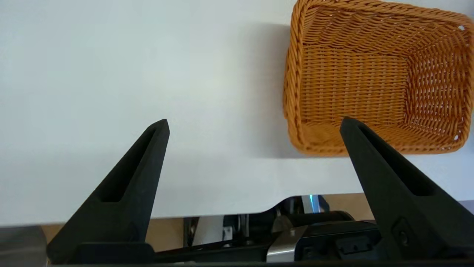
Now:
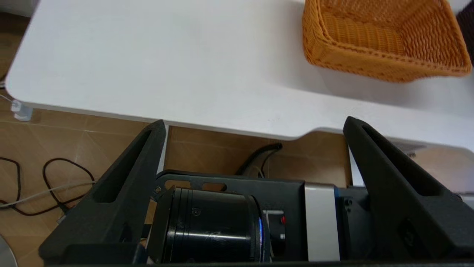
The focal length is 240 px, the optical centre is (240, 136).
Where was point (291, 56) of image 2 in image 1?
[267, 112]
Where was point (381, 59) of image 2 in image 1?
hidden
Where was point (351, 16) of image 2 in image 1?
[351, 47]
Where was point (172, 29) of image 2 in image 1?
[121, 103]
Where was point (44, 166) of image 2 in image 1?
hidden
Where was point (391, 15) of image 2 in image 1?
[401, 43]
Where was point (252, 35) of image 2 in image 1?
[221, 91]
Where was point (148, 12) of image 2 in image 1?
[86, 83]
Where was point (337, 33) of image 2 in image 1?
[327, 73]
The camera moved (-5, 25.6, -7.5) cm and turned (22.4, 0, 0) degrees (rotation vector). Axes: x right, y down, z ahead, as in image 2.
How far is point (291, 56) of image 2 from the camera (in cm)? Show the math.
Match in image 1: (267, 112)
Lens distortion: small
Without the rotation = (267, 112) rotated by (-22.4, 0, 0) degrees = (268, 208)
Parallax in y = 208 - 56 = 152 px
Pixels from centre = 208 - 136 = 72 px
Depth = (focal length * move down - pixels from centre * move ahead) / parallax = (240 * 25.6 - 72 * (-7.5)) / 152 = (6144 - (-540)) / 152 = 6684 / 152 = 44.0 cm
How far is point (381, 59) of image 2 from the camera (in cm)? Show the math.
Match in image 1: hidden, so can't triangulate
Estimated depth ≈ 37.4 cm
